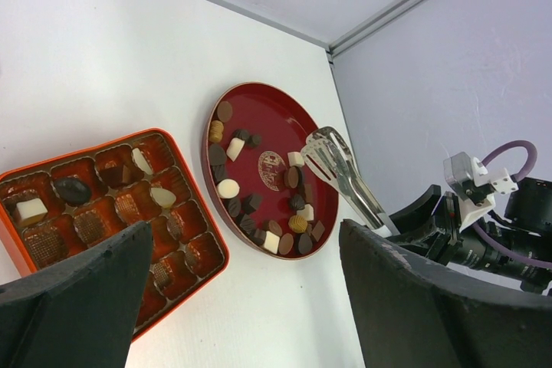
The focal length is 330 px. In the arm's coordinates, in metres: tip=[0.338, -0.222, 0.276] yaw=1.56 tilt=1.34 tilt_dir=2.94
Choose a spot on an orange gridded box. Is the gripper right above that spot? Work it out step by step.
Orange gridded box: at (190, 251)
Going straight down, the gripper lands at: (82, 279)
Offset right in the image ≈ 0.103 m
Offset up in the image ≈ 0.037 m
Image right, in the arm's axes = (cos(yaw), sin(yaw)) = (cos(1.56), sin(1.56)) = (0.011, 1.000)
Image up, in the arm's axes = (-sin(yaw), cos(yaw)) = (-1.000, 0.011)
Move = offset right × image right + offset up × image up = 0.103 × (0.011, 1.000) + 0.037 × (-1.000, 0.011) = (-0.036, 0.103) m
Goal = tip + move = (0.338, -0.222) + (-0.036, 0.103) = (0.302, -0.119) m
Length of the move = √((-0.036)² + 0.103²) = 0.109 m
Lined up (within 0.02 m)? 0.109 ≥ 0.02, so no
